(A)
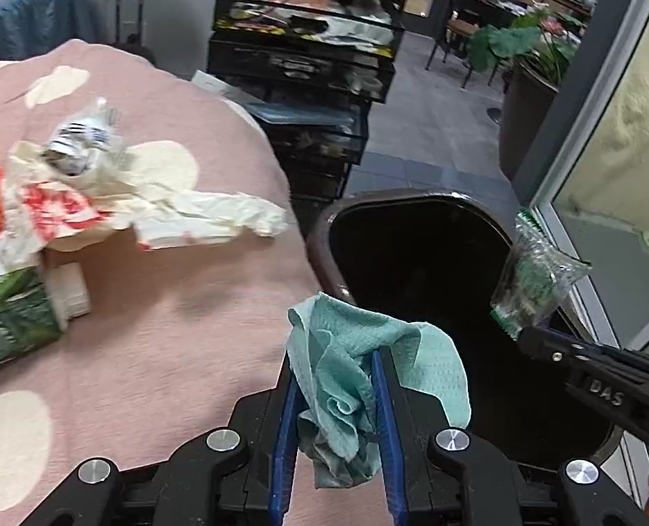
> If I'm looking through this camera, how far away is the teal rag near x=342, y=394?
10.5 cm.
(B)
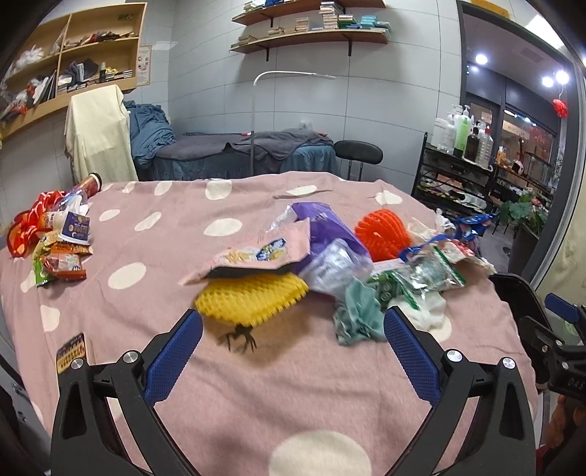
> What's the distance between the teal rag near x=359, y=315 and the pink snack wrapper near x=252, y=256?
11.9 cm.
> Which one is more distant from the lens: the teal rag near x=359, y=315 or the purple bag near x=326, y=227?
The purple bag.
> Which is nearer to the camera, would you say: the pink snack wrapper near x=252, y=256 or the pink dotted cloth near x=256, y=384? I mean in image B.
The pink dotted cloth.
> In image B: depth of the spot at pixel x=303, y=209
28.1 cm.
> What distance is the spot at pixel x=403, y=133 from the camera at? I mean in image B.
115.2 cm.
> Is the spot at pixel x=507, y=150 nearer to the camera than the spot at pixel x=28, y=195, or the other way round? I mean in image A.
The spot at pixel x=28, y=195.
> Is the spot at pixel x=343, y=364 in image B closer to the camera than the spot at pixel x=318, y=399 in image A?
Nope.
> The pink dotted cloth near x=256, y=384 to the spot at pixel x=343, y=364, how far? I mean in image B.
7.1 cm.
